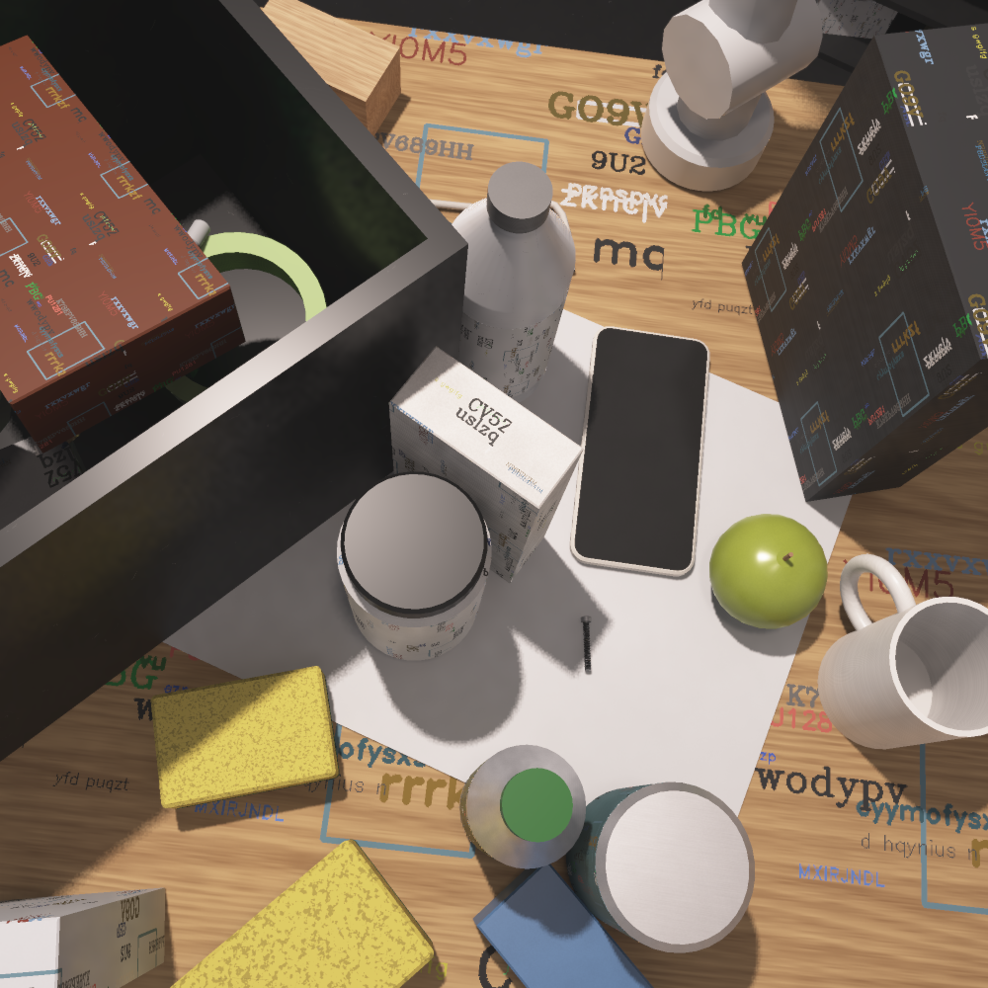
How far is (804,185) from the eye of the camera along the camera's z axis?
592 mm

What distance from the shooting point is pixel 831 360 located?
59.2 centimetres

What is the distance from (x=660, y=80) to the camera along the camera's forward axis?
70.3 centimetres

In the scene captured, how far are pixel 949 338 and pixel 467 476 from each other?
0.23 m

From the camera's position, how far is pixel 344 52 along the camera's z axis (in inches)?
26.68

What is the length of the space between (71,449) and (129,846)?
0.22m

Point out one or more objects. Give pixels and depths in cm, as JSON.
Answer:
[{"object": "box", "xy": [90, 266], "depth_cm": 43.5}, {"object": "bottle", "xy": [524, 806], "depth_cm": 44.8}]

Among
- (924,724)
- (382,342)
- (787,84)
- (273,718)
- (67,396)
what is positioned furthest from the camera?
(787,84)

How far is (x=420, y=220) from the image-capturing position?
0.45m

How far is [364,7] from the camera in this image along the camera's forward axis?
1.60 m

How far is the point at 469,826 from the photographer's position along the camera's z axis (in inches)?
19.54

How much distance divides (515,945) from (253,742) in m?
0.17

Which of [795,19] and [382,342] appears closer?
[382,342]

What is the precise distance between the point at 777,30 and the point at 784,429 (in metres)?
0.23

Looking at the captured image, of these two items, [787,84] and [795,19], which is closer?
[795,19]

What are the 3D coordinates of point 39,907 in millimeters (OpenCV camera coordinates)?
(-202, 184, 474)

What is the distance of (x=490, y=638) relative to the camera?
62.0cm

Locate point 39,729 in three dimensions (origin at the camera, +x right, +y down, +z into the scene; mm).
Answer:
(-248, 129, 583)
